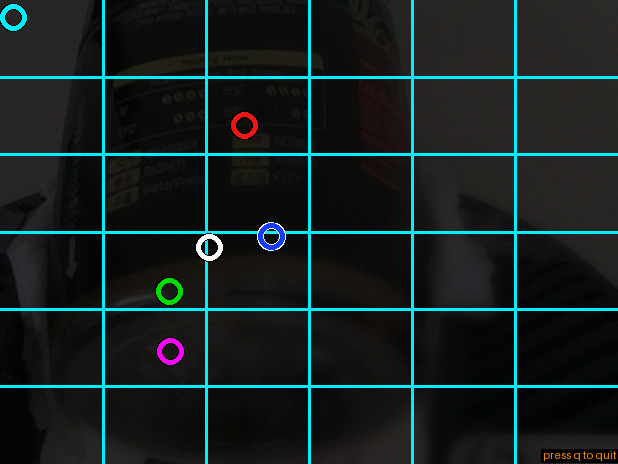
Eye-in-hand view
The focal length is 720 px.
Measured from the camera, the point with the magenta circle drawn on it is 10.0 centimetres away.
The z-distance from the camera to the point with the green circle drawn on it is 8.9 centimetres.
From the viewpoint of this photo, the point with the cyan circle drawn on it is 32.3 centimetres away.
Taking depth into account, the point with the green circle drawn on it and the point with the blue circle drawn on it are 1.4 centimetres apart.
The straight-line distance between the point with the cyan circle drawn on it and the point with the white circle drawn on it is 28.2 centimetres.
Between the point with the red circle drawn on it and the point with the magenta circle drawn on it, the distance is 3.3 centimetres.
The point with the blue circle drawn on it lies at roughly 9.1 centimetres from the camera.
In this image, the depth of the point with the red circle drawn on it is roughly 9.9 centimetres.
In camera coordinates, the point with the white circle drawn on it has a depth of 9.0 centimetres.
